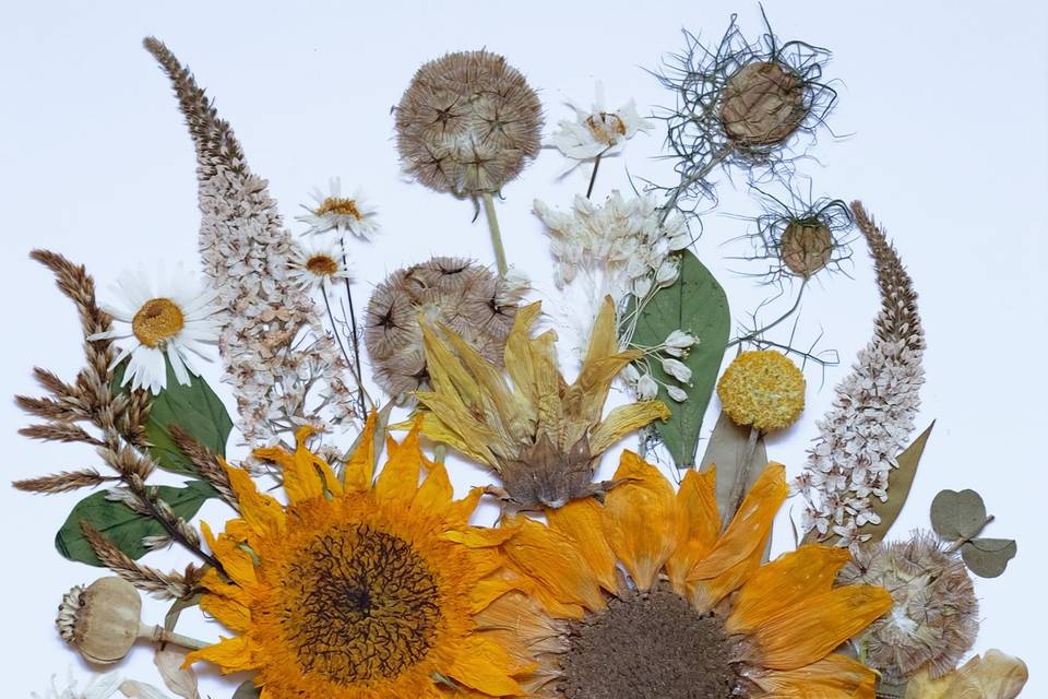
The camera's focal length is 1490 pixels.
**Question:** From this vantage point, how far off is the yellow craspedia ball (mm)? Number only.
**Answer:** 413

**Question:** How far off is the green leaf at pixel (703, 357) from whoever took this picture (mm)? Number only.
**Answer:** 430

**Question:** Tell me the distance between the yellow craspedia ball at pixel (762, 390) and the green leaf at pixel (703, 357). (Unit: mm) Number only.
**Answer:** 24

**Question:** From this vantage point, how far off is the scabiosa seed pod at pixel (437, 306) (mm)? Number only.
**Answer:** 425

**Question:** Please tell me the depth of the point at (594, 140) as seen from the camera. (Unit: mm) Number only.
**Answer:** 435

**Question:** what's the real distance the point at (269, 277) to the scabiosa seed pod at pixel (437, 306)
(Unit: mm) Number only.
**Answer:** 49

